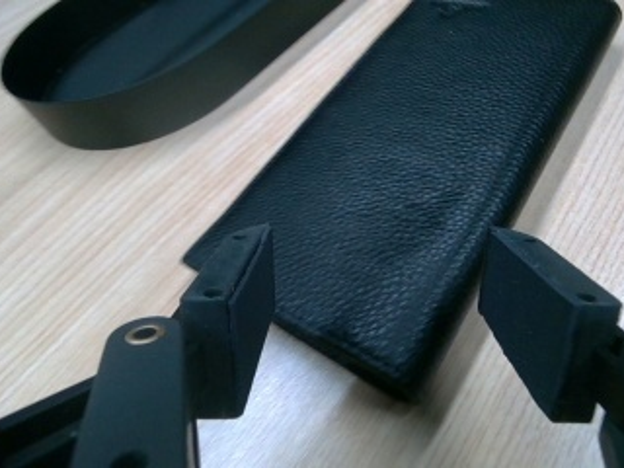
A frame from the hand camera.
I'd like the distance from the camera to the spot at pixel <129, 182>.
Around 211 mm

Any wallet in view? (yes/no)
Yes

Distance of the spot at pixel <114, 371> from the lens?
Around 61 mm

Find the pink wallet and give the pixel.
Not in view

